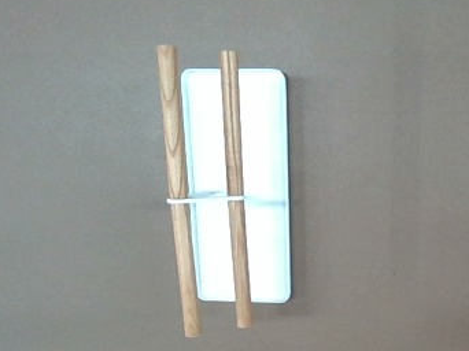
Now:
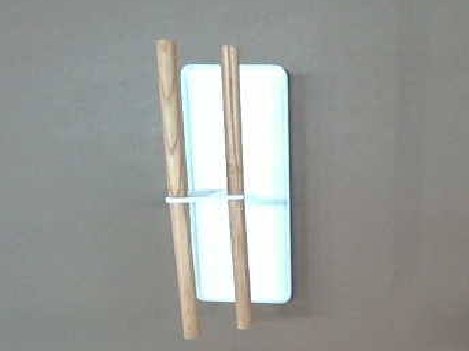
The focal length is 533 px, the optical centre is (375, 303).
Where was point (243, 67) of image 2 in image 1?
[242, 71]
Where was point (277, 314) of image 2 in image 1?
[277, 313]
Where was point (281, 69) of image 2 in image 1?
[280, 73]
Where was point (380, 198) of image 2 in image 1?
[377, 198]
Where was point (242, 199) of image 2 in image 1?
[241, 200]
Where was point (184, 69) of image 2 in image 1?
[184, 73]
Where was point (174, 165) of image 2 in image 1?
[175, 166]
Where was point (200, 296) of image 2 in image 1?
[201, 296]
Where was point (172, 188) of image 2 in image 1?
[173, 189]
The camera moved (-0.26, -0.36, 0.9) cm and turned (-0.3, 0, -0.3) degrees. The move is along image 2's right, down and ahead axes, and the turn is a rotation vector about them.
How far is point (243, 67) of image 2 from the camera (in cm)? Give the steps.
Match in image 1: (242, 71)
Lens distortion: small
Corrected for the turn = (242, 71) rotated by (0.3, 0, 0.3) degrees = (243, 67)
Disparity in x = 243 - 243 = 0 px, too small to triangulate
Depth by eye ≈ 51.7 cm
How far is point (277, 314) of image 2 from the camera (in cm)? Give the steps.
Match in image 1: (277, 313)
Lens distortion: small
Corrected for the turn = (277, 313) rotated by (0.3, 0, 0.3) degrees = (277, 310)
Disparity in y = 310 - 314 = -4 px, too small to triangulate
Depth by eye ≈ 58.7 cm
